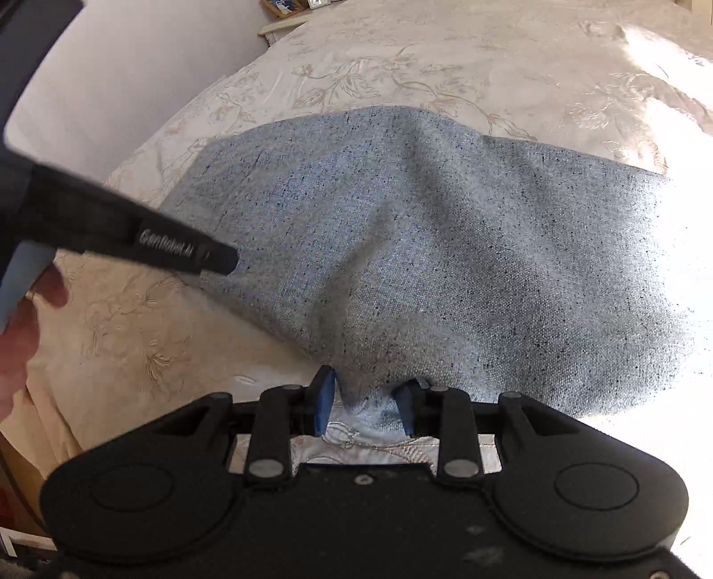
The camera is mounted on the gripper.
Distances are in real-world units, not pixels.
### how far apart point (583, 233) and point (230, 320)
Tell me briefly.
The distance is about 9.4 in.

### Please tell me the depth of point (583, 233) as seen from the camera. Tell me briefly.
It's roughly 7.1 in from the lens.

### Tell me how far into the scene point (352, 199) sits, measured from the camera. Tell me briefly.
Maybe 9.0 in.

